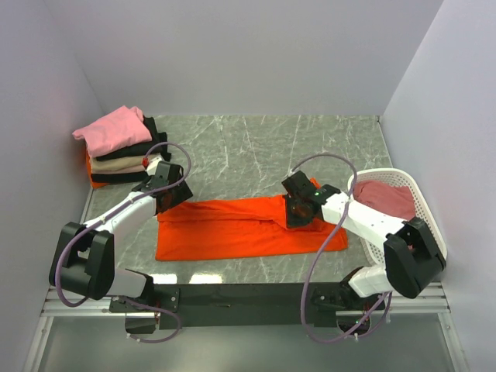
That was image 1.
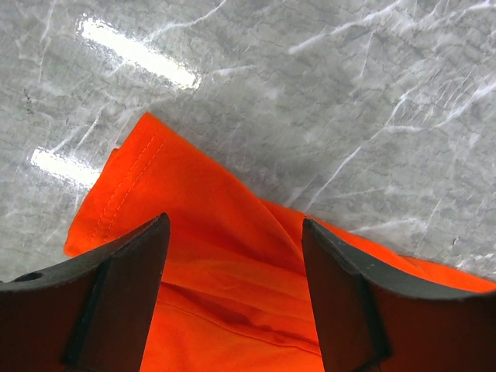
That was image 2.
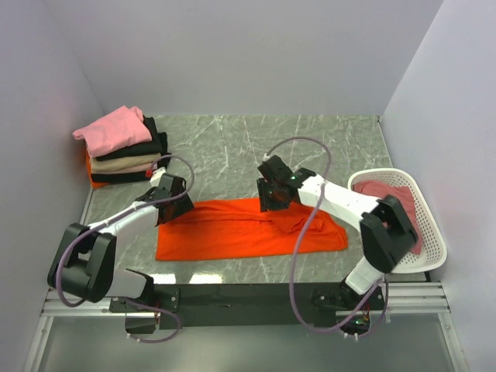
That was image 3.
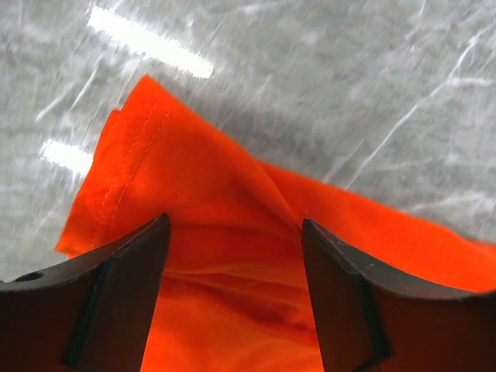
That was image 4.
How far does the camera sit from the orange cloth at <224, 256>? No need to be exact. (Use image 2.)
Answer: Maybe 7 inches.
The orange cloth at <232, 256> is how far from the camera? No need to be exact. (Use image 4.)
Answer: Somewhere near 7 inches.
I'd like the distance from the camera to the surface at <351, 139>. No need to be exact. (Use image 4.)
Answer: Roughly 6 inches from the viewpoint.
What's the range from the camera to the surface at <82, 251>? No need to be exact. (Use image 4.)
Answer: Its depth is about 6 inches.
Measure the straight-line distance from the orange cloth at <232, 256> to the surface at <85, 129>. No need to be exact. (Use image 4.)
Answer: I get 4 inches.
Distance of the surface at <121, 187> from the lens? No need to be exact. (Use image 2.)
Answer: 7 inches or so.
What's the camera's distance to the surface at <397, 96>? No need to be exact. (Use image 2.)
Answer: 8 inches, roughly.
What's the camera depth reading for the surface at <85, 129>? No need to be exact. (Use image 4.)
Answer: Close to 5 inches.
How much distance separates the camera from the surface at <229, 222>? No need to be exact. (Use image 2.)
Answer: Around 7 inches.
